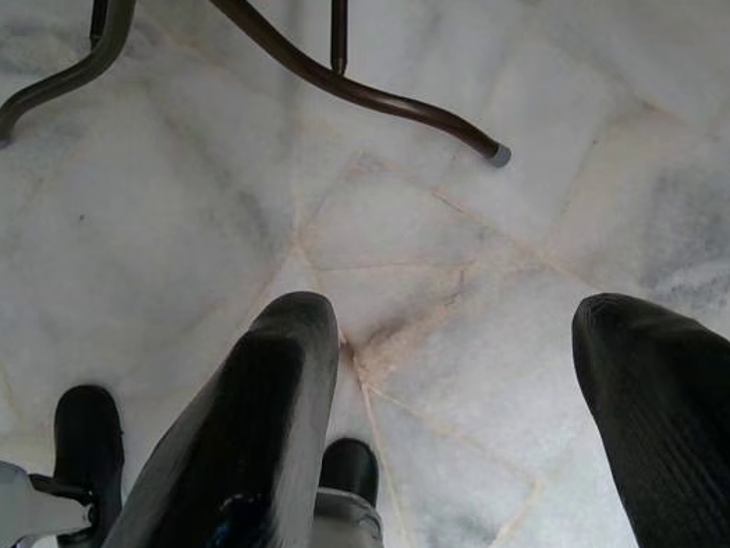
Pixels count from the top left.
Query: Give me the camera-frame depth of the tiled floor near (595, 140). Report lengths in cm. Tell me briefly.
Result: Its depth is about 72 cm.
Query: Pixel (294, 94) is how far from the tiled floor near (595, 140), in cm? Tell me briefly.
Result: 39 cm
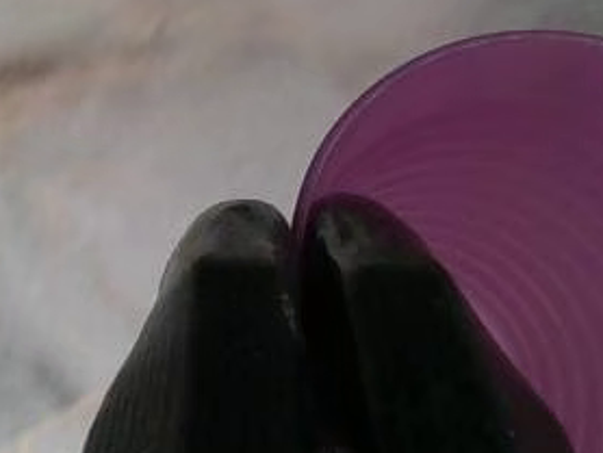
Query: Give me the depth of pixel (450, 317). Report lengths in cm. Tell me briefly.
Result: Its depth is about 7 cm.
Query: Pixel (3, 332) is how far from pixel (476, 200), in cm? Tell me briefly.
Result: 61 cm
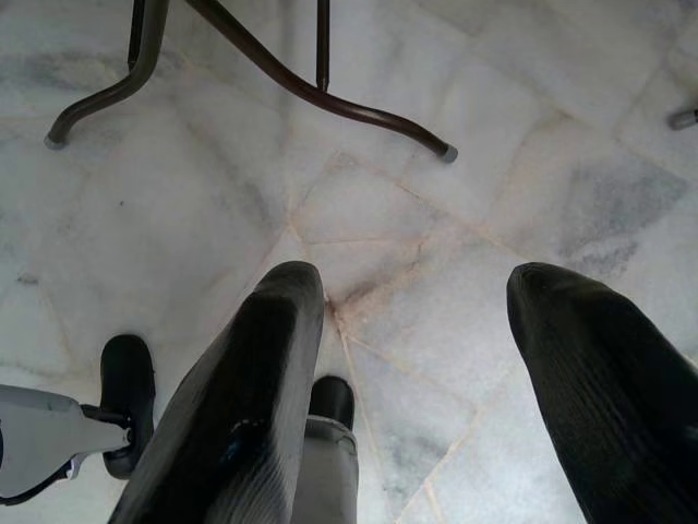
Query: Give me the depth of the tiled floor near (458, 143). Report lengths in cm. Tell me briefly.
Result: Its depth is about 71 cm.
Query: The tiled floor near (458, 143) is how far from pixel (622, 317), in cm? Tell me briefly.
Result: 69 cm
